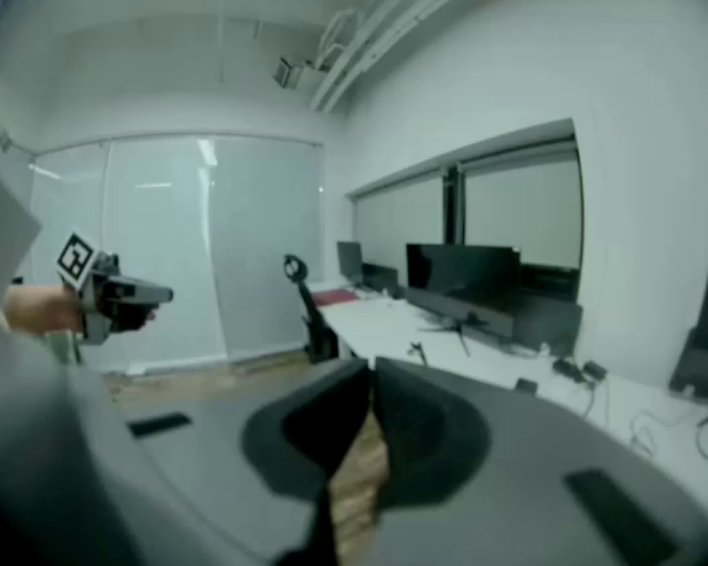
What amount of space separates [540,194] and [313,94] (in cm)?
264.4

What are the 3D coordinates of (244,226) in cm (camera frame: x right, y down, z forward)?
(-115.1, -56.4, 192.6)

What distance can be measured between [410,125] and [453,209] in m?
0.73

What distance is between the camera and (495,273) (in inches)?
25.49

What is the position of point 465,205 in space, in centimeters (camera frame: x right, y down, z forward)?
(73.2, -50.6, 115.1)

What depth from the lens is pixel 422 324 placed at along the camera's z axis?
3.624 ft

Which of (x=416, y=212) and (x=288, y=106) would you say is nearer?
(x=416, y=212)

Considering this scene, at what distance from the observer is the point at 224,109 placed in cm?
151.5

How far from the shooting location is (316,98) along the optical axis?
1688 millimetres

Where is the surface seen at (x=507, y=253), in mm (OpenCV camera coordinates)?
(540, -94, 588)

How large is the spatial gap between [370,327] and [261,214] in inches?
65.70

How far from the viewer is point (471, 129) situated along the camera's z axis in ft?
2.66

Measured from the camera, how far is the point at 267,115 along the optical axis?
1.73 m

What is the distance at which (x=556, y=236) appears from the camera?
70.4 cm

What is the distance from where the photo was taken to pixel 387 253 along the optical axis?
6.266 ft

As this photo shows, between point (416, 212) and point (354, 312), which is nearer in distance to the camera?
point (354, 312)

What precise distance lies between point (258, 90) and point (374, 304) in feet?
8.68

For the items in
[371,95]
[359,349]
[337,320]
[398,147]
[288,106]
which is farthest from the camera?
[288,106]

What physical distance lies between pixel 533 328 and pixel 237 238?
7.950 feet

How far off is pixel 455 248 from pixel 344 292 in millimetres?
1222

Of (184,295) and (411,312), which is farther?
(184,295)

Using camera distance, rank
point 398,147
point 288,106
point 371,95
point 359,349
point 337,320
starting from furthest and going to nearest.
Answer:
point 288,106 → point 371,95 → point 398,147 → point 337,320 → point 359,349

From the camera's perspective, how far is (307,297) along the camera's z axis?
1306 mm
